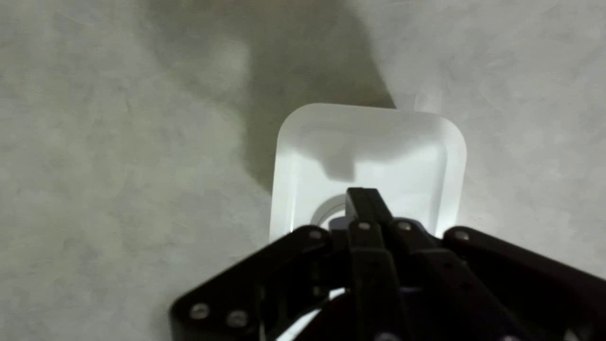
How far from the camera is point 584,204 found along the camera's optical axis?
1.127 ft

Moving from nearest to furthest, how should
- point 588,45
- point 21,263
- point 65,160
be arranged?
point 588,45, point 65,160, point 21,263

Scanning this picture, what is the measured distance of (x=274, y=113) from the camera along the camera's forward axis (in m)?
0.367

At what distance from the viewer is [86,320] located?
0.457 meters

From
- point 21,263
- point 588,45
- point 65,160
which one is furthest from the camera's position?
point 21,263

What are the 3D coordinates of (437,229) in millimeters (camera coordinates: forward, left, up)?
(217, -84, -36)

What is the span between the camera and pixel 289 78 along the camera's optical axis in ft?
1.171

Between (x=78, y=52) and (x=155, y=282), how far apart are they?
280mm

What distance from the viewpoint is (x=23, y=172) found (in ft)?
1.392

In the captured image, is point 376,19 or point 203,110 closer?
point 376,19

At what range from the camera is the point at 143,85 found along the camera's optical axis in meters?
0.380

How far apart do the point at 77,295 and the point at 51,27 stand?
0.327m

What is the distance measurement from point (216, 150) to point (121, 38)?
0.509 feet

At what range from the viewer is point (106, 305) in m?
0.447

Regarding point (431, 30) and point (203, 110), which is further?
point (203, 110)

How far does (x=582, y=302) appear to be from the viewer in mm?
91

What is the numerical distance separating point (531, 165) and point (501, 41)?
12.3 cm

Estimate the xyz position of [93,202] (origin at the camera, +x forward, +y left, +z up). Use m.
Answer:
(0.419, 0.255, -0.037)

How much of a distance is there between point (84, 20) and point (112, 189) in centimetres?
18.8

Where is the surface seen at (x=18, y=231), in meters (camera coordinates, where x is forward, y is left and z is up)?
(0.443, 0.364, -0.076)

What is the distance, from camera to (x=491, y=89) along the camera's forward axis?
333 mm

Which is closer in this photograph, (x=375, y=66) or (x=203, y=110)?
(x=375, y=66)

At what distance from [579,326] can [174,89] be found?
1.241 ft
